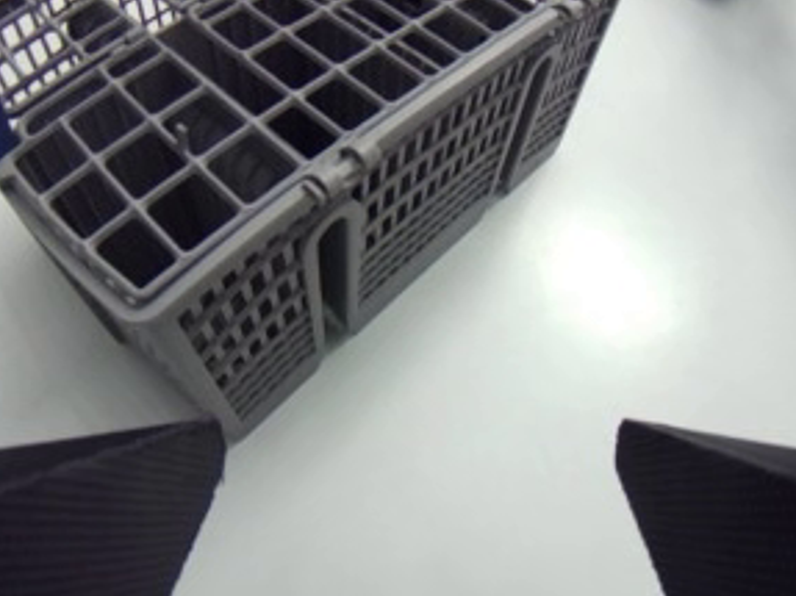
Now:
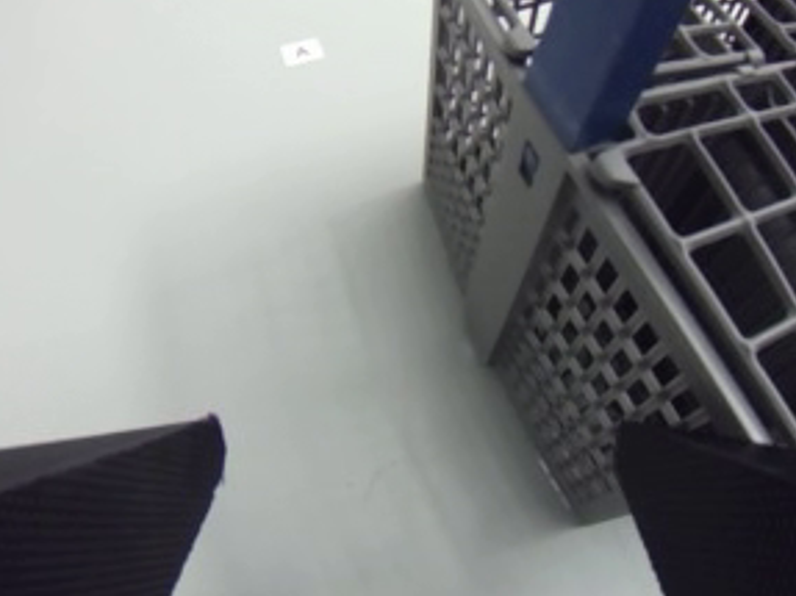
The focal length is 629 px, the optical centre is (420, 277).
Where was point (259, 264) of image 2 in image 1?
out of view
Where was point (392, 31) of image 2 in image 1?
hidden
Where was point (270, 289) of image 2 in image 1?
out of view
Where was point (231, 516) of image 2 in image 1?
out of view
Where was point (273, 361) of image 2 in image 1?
out of view
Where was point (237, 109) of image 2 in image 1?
out of view
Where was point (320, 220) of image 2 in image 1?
out of view
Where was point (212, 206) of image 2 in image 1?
out of view
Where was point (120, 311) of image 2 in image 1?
out of view
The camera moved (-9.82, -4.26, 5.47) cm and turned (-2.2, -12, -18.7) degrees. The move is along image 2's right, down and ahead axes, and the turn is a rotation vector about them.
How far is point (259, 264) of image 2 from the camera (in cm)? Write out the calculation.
Match in image 1: out of view, so can't triangulate
Estimated depth ≈ 22.3 cm
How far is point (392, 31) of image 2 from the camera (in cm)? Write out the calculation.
Match in image 1: hidden, so can't triangulate
Estimated depth ≈ 28.1 cm
